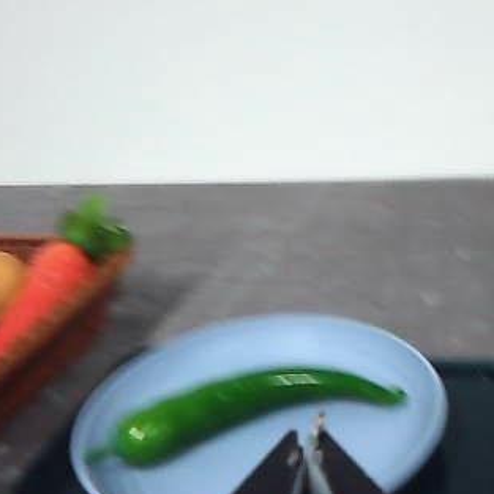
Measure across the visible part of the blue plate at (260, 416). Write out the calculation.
Physical size ~ 19.9 cm
Edges: (71, 458), (438, 378)
Apparent size = sqrt((438 - 71)**2 + (458 - 378)**2) = 376 px
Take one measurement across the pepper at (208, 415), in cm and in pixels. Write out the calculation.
Physical size ~ 14.4 cm
Edges: (111, 440), (363, 377)
Apparent size = sqrt((363 - 111)**2 + (440 - 377)**2) = 260 px
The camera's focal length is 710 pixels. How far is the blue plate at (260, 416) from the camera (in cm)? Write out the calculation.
Distance from the camera = focal length * physical size / apparent size = 710 * 19.9 / 376 = 37.6 cm
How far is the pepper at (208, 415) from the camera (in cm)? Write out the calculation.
Distance from the camera = focal length * physical size / apparent size = 710 * 14.4 / 260 = 39.3 cm
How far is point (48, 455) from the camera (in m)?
0.409
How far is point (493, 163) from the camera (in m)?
0.731
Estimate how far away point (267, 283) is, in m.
0.584
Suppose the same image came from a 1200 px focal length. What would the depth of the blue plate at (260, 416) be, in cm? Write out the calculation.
Distance from the camera = focal length * physical size / apparent size = 1200 * 19.9 / 376 = 63.5 cm
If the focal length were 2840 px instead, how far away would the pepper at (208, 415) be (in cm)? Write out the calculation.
Distance from the camera = focal length * physical size / apparent size = 2840 * 14.4 / 260 = 157.3 cm
